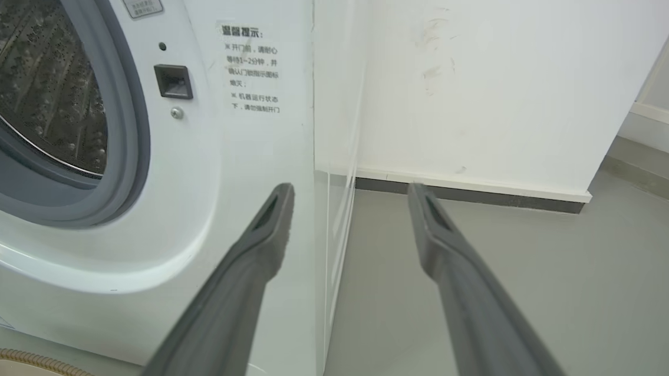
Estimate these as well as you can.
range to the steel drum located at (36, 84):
0.47 m
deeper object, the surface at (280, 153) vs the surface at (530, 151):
the surface at (530, 151)
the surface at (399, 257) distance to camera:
0.70 m
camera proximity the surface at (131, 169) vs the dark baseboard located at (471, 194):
the surface at (131, 169)
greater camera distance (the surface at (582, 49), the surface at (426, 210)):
the surface at (582, 49)
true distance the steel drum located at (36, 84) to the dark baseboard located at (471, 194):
1.00 m
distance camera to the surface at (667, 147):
1.04 m
